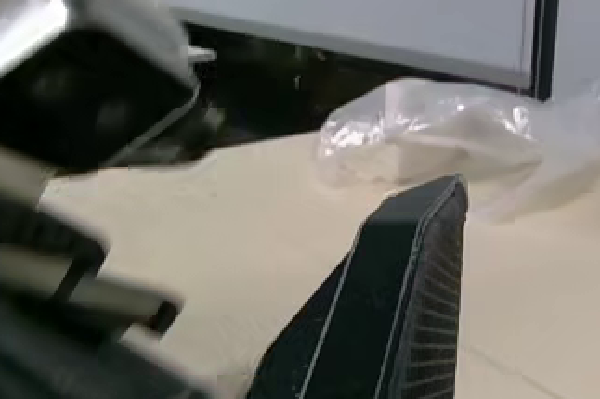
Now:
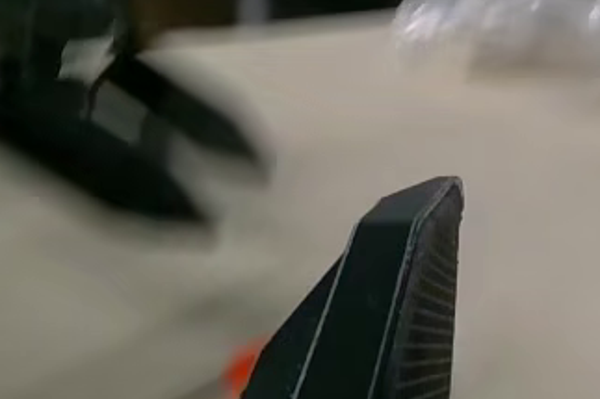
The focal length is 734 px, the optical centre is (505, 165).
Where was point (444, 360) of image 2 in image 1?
on the gripper
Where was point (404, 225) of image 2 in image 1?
on the gripper
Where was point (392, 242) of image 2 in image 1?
on the gripper
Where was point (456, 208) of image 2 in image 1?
on the gripper
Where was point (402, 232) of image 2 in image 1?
on the gripper
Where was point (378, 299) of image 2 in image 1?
on the gripper
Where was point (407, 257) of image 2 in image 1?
on the gripper
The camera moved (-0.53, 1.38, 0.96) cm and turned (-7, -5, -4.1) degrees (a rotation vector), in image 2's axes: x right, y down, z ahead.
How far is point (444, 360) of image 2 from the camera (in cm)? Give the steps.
Match in image 1: it moves with the camera, so can't triangulate
Estimated depth ≈ 8.4 cm
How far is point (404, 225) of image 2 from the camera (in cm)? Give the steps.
Match in image 1: it moves with the camera, so can't triangulate
Estimated depth ≈ 7.6 cm
